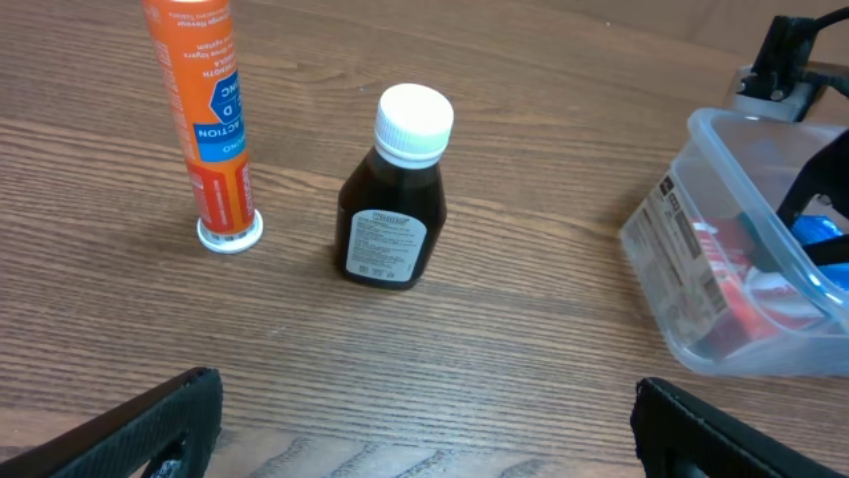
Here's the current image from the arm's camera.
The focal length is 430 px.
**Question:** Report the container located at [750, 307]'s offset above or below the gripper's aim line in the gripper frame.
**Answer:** You'd move 51 millimetres down.

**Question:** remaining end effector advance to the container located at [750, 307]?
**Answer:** Around 106 millimetres to go.

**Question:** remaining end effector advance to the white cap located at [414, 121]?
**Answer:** Around 91 millimetres to go.

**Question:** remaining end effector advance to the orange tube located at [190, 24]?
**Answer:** Around 85 millimetres to go.

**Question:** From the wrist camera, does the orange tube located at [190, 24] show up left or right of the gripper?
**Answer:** Looks like left.

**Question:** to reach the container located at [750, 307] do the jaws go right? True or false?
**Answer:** true

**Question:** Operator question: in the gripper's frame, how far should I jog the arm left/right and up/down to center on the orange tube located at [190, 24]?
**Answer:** It's 76 millimetres left and 74 millimetres up.

